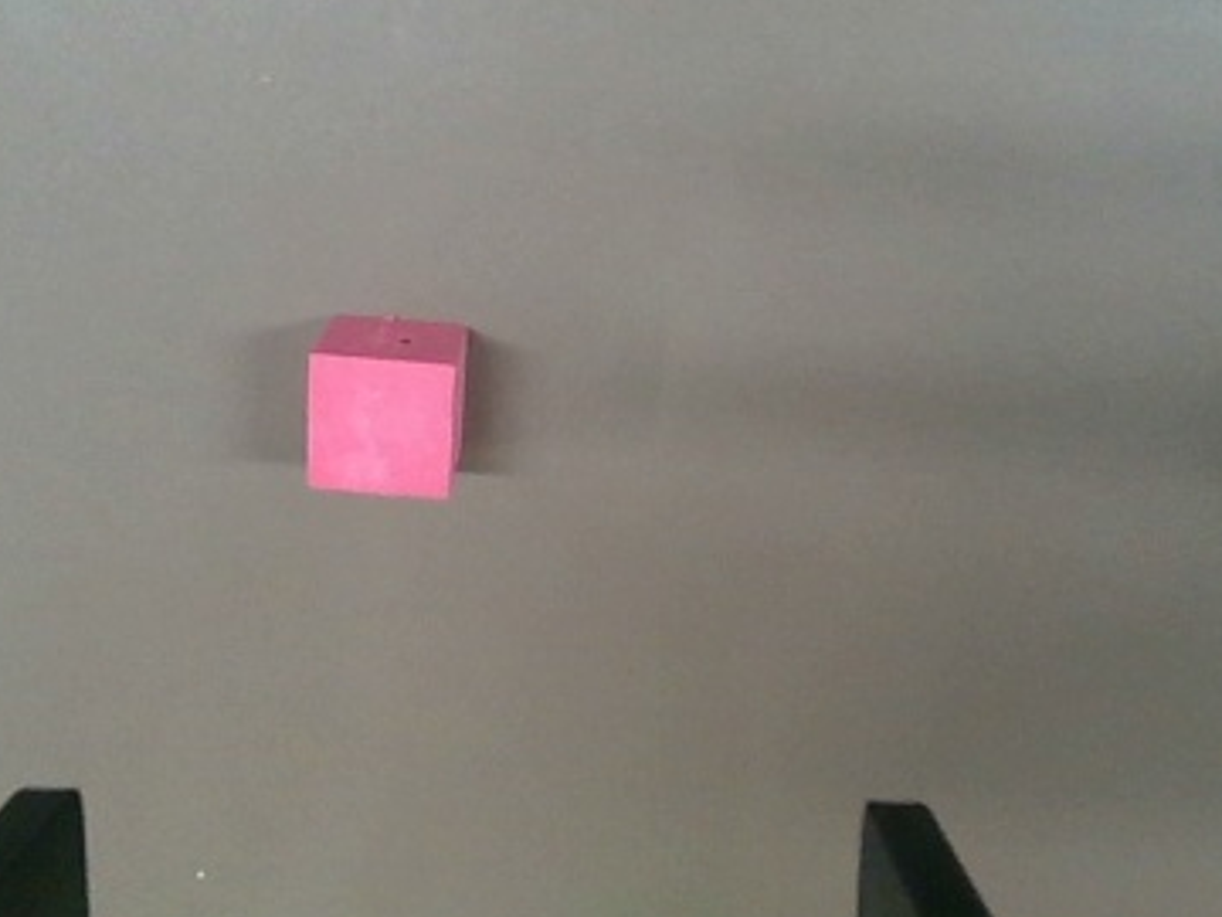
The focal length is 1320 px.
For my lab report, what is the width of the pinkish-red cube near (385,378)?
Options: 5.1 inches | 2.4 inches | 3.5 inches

2.4 inches

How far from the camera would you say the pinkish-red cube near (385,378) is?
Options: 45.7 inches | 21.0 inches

21.0 inches

